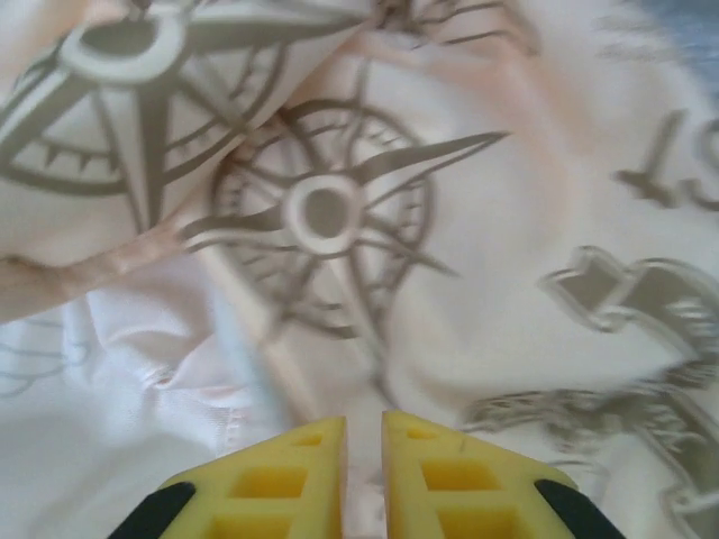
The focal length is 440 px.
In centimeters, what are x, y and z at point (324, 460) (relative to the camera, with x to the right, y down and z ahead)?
(-0.6, 3.1, 7.1)

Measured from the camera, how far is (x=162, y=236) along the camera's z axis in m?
0.14

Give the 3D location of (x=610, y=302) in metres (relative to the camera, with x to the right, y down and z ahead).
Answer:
(0.086, 0.011, 0.150)

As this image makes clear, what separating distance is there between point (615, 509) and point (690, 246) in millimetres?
93

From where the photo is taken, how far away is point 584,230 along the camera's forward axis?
0.15 m

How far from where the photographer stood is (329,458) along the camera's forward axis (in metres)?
0.07

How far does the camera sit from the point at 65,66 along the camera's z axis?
104mm

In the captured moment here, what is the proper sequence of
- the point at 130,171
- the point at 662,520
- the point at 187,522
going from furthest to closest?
the point at 662,520 → the point at 130,171 → the point at 187,522

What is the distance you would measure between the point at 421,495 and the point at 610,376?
11.6cm

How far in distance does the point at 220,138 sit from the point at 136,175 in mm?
24

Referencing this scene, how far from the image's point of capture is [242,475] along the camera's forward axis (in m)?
0.07

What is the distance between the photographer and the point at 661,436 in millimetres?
145

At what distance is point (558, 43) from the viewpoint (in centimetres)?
16.1

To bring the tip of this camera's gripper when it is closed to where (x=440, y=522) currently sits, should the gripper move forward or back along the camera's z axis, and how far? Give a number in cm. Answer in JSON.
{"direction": "back", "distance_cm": 3.8}

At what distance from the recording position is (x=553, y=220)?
0.16 metres

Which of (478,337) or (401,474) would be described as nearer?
(401,474)

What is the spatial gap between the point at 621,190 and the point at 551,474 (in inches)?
4.91

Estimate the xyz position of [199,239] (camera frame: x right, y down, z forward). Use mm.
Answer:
(-49, -9, 133)

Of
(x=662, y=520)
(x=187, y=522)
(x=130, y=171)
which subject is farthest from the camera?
(x=662, y=520)

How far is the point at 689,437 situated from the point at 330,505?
0.455 feet

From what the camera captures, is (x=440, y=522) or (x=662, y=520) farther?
(x=662, y=520)

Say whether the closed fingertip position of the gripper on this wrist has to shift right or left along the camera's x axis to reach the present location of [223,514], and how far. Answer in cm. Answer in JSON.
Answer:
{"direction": "left", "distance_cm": 2.0}

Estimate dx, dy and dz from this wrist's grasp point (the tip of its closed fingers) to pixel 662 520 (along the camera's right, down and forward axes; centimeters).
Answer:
(9.9, 4.8, 5.1)

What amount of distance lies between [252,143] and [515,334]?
0.11 m

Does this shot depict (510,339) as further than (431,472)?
Yes

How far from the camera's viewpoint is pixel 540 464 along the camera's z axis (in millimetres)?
68

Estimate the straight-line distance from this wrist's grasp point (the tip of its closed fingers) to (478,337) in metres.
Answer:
0.07
